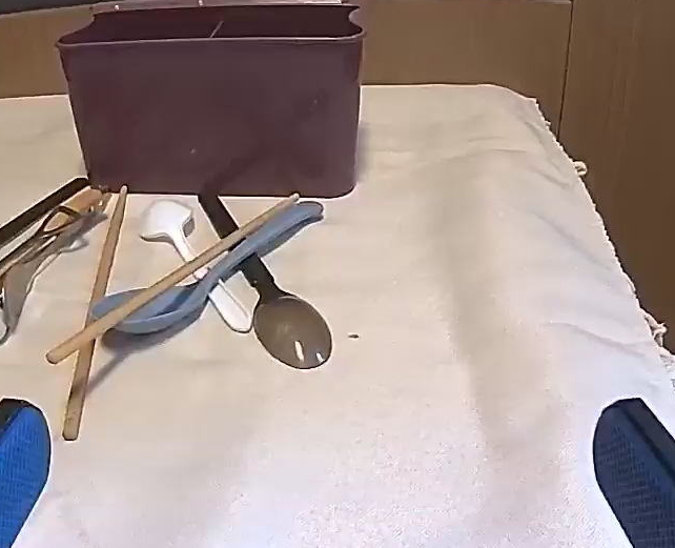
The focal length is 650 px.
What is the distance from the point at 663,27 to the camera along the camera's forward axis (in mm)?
527

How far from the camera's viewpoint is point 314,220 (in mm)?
378

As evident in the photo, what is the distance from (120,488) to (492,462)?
13.9 cm

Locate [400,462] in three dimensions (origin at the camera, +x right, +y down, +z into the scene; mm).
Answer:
(24, 71, 237)

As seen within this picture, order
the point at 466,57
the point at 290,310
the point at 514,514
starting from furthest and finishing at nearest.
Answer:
the point at 466,57 > the point at 290,310 > the point at 514,514

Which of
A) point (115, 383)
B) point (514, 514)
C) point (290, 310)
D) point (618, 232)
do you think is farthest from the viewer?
point (618, 232)

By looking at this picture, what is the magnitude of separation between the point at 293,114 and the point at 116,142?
0.380ft

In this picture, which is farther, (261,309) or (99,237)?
(99,237)

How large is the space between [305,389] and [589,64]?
1.472 ft

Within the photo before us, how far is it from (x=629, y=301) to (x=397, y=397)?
13.8 centimetres

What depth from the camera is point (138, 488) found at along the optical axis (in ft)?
0.737

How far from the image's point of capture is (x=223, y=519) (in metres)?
0.215

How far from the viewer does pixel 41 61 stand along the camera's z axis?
557mm

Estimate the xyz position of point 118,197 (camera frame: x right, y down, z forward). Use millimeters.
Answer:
(-144, -49, 406)

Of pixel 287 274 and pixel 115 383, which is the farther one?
pixel 287 274

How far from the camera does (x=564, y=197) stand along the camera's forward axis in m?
0.389

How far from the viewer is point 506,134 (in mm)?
454

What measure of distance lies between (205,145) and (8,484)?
312mm

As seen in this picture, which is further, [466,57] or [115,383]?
[466,57]

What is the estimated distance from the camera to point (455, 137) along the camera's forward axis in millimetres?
466

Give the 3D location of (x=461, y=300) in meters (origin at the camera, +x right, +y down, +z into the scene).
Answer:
(0.060, 0.013, 0.313)

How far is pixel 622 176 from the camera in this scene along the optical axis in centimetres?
61.8

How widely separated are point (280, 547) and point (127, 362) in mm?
118
